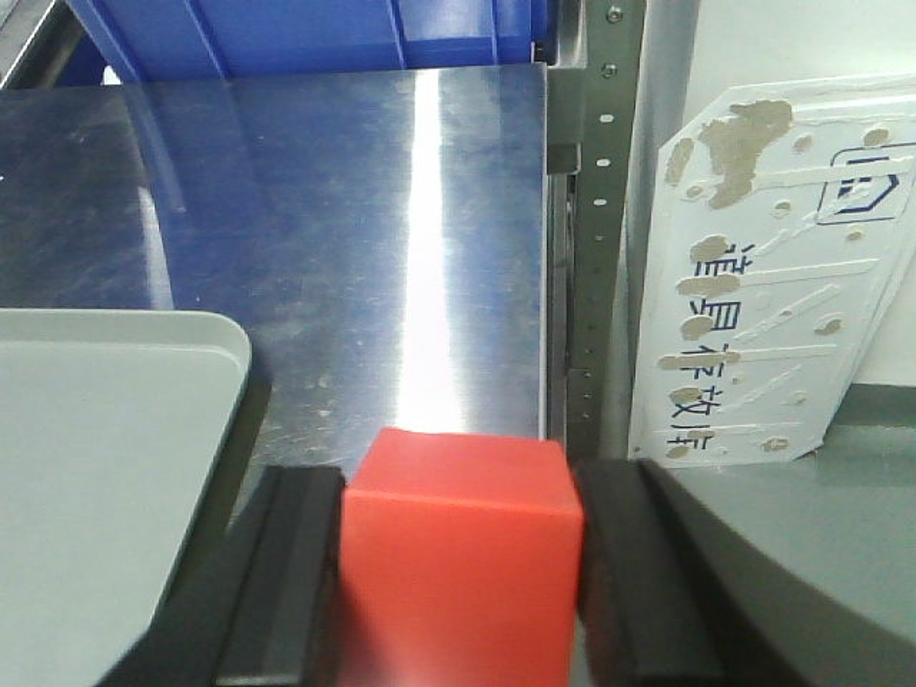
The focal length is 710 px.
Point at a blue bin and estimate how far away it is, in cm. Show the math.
Location: (150, 39)
Endpoints: (95, 40), (534, 40)
Apparent span = 534 - 95 = 439 px
Real span ≈ 31.5 cm
Distance = focal length × real span / apparent span = 710 × 31.5 / 439 = 50.9 cm
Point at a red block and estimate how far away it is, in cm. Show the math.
Location: (463, 530)
Endpoints: (341, 557), (578, 560)
Apparent span = √((578 - 341)² + (560 - 557)²) = 237 px
Real span ≈ 3.3 cm
Distance = focal length × real span / apparent span = 710 × 3.3 / 237 = 9.9 cm
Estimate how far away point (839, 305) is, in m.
0.905
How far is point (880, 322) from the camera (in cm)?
93.7
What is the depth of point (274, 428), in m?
0.313
